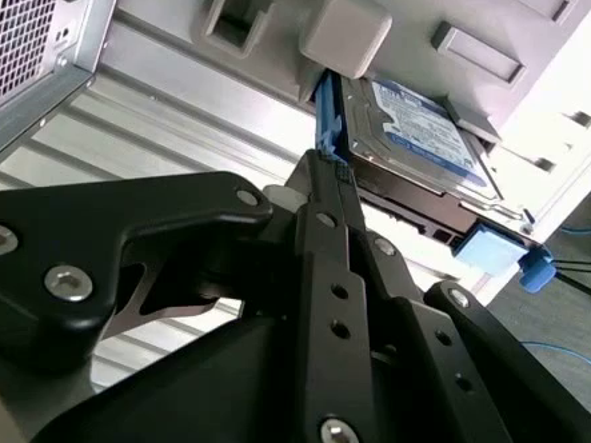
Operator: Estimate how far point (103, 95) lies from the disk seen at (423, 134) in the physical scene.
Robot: ~22.6 cm.
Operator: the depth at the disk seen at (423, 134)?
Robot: ~28.2 cm.
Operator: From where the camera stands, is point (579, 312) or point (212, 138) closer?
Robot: Point (212, 138).
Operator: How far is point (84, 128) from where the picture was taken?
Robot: ~38.3 cm.
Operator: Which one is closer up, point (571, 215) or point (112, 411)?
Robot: Point (112, 411).
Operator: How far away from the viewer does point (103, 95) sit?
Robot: ~36.9 cm.
